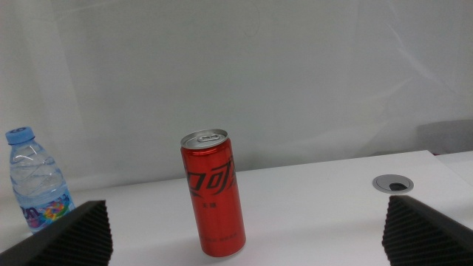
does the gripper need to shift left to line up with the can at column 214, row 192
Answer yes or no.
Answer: yes
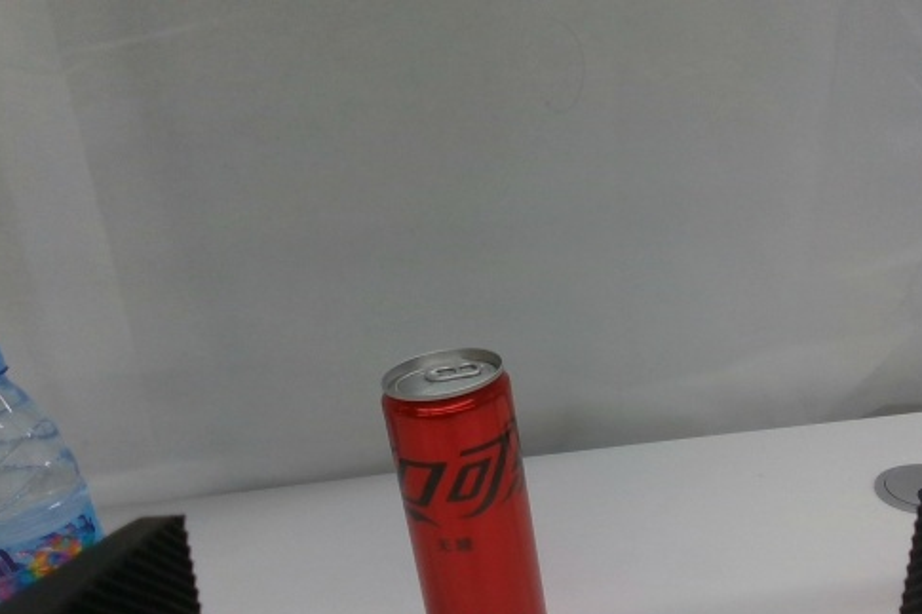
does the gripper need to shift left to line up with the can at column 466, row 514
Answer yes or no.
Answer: yes
